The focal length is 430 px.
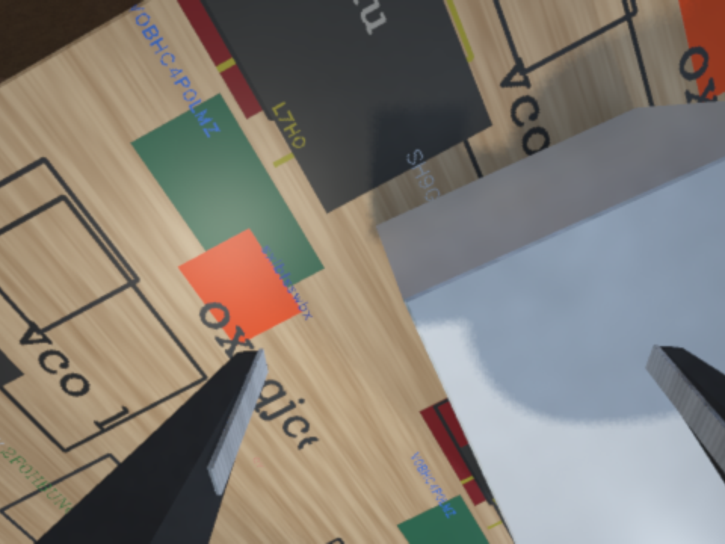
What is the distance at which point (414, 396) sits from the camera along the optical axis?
0.24 m

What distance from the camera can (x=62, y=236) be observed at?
0.20 metres

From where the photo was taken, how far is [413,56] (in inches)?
7.18

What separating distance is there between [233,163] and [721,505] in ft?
0.76

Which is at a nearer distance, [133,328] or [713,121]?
[713,121]

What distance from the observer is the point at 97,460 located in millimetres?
238

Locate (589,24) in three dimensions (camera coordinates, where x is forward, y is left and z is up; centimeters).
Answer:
(18.1, -9.9, 10.8)

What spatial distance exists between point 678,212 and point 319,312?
0.15 meters

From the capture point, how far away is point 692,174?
10.7 centimetres

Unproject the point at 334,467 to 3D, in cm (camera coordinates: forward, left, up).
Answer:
(24.8, 1.6, -11.3)

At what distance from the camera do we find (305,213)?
0.20m

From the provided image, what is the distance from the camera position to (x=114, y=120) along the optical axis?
186 mm

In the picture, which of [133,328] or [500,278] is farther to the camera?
[133,328]

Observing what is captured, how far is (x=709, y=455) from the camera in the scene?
0.08m

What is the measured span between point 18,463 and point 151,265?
0.442ft

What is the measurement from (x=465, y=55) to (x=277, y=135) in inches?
3.50
